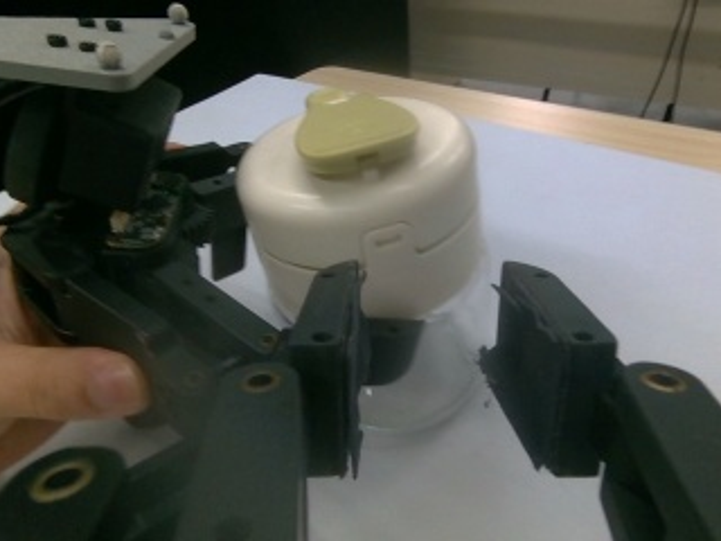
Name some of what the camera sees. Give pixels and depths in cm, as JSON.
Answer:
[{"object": "container", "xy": [361, 204], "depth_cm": 13.2}]

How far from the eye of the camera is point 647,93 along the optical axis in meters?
1.255

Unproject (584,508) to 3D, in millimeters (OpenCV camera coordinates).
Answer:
(79, 84, 167)

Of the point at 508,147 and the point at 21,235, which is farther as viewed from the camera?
the point at 508,147

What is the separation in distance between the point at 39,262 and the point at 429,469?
14.8cm

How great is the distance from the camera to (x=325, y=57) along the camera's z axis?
1.101m

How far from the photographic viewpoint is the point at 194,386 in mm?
122

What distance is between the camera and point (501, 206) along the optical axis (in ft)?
1.022

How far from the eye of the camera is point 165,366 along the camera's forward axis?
0.126 metres

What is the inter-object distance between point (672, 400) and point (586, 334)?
0.61 inches

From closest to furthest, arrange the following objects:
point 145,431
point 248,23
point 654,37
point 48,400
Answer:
point 48,400 → point 145,431 → point 248,23 → point 654,37

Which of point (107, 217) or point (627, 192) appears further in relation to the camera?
point (627, 192)

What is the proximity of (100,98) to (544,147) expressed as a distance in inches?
12.18

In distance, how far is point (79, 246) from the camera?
0.146 metres

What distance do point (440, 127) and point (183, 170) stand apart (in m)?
0.106

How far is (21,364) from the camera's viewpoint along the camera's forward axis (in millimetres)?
137

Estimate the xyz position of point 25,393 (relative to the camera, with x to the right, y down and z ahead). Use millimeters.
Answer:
(-89, 33, 135)

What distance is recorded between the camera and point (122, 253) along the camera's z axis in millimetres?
146
